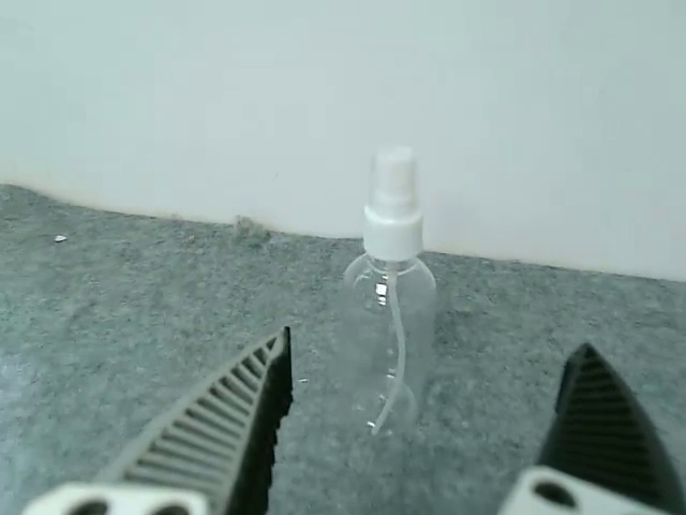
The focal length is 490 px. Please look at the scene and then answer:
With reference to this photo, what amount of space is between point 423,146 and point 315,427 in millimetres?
233

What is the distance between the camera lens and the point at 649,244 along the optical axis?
1.285 ft

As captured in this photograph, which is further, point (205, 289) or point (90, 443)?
point (205, 289)

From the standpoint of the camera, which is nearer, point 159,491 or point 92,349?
point 159,491

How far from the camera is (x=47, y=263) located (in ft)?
1.427

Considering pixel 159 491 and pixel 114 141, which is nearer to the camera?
pixel 159 491

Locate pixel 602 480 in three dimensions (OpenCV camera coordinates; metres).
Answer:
(0.040, 0.033, 0.072)

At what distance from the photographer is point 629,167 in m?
0.363

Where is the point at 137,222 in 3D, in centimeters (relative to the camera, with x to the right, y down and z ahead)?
(-19.5, -3.1, 48.7)

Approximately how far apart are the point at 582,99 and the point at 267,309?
0.275 metres

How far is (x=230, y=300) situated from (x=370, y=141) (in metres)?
0.175

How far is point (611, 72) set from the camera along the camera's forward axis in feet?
1.046

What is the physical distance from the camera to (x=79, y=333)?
0.369 metres

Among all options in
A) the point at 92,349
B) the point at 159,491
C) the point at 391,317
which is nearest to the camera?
the point at 159,491

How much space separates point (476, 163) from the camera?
39.2 centimetres

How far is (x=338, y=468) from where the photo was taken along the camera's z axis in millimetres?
269

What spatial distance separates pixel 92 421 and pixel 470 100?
337mm

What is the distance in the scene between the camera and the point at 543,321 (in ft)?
1.218

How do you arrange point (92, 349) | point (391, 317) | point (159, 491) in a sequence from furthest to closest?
point (92, 349) → point (391, 317) → point (159, 491)

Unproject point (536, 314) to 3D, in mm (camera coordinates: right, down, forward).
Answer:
(156, 47, 376)

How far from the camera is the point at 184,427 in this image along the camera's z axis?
0.090 metres

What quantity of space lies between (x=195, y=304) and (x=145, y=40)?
0.218 metres

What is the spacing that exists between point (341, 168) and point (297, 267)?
0.313 feet
